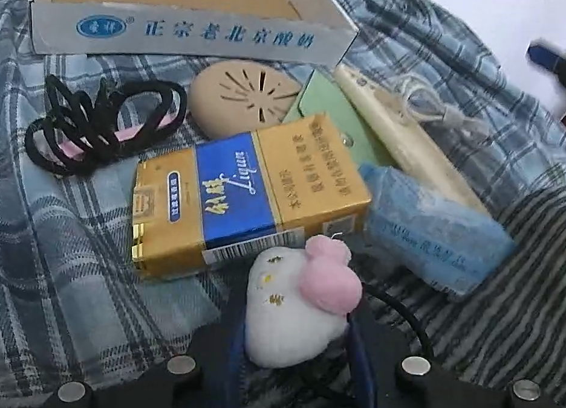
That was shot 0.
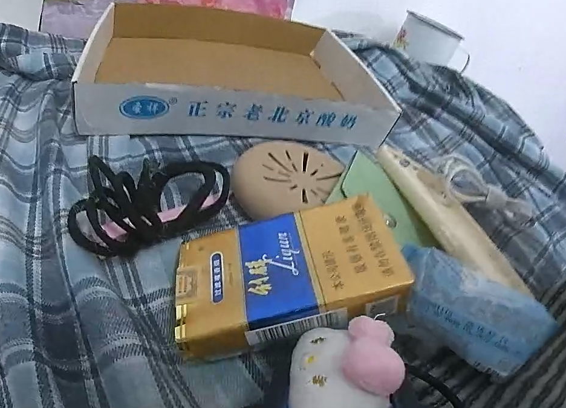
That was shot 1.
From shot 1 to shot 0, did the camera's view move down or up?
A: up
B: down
B
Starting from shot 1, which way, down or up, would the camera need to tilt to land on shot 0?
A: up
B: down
B
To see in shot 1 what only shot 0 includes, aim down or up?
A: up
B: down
B
